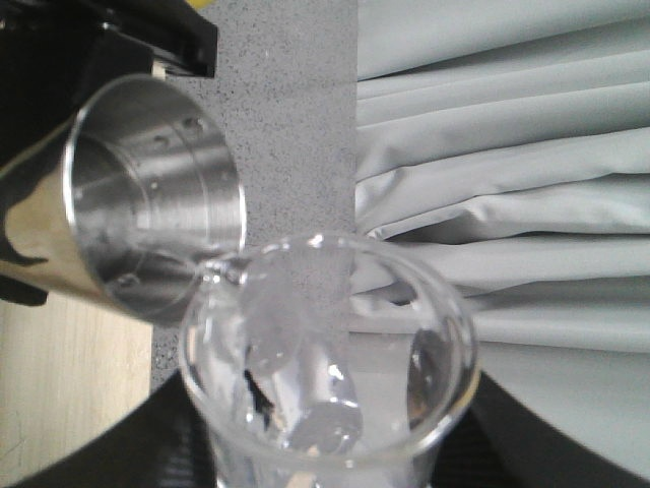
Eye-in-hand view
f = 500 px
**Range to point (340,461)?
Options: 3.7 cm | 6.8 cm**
6.8 cm

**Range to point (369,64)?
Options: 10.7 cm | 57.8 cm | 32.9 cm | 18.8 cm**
57.8 cm

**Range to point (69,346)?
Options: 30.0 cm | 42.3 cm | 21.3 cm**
21.3 cm

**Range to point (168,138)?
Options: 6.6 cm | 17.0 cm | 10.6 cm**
10.6 cm

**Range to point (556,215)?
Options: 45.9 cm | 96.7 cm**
45.9 cm

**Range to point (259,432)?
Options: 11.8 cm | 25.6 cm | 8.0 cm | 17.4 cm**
11.8 cm

